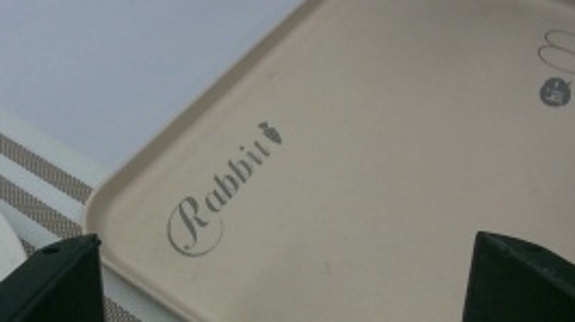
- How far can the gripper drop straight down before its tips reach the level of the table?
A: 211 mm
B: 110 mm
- B
